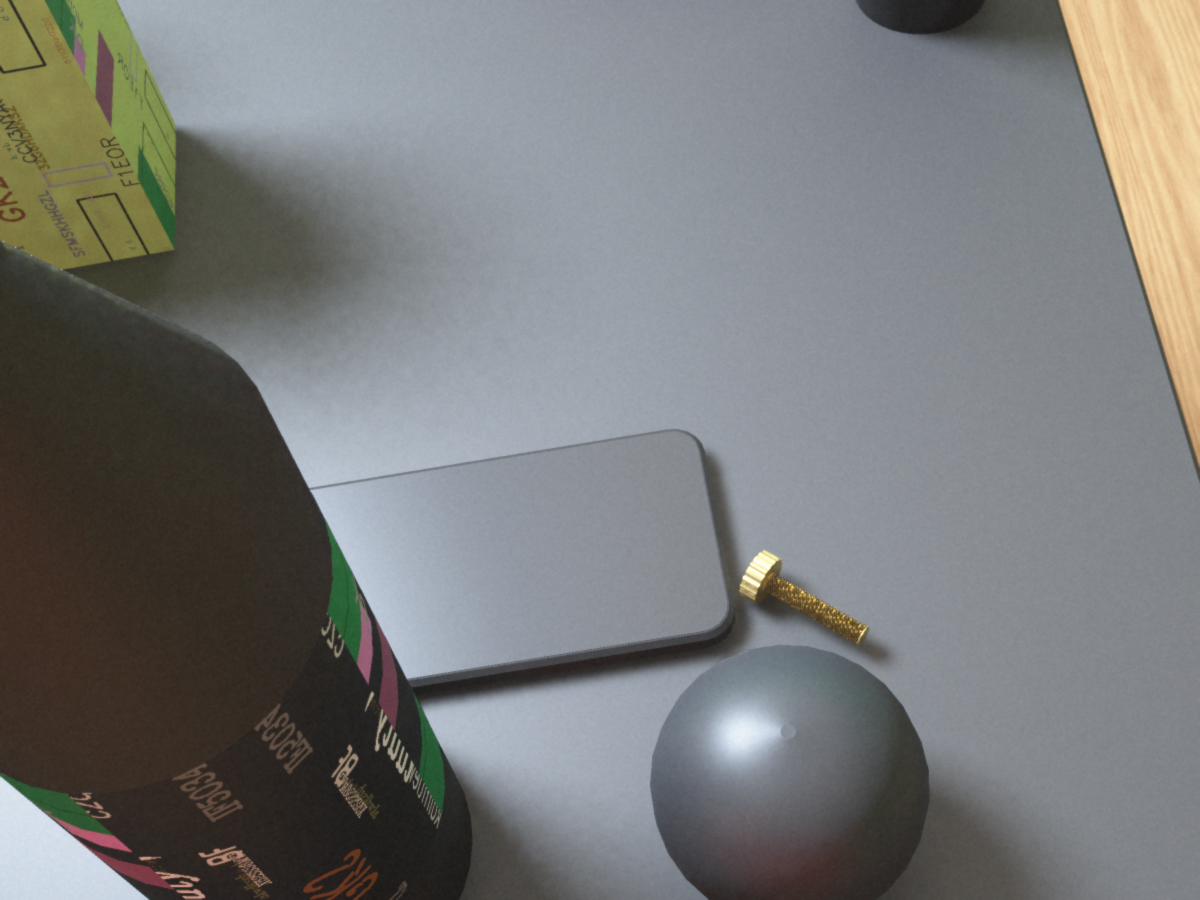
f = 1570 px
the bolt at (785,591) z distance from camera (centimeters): 43.3
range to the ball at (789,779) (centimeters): 34.7
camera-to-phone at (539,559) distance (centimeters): 44.8
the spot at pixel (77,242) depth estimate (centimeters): 52.5
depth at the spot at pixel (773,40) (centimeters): 55.9
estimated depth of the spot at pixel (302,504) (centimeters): 27.3
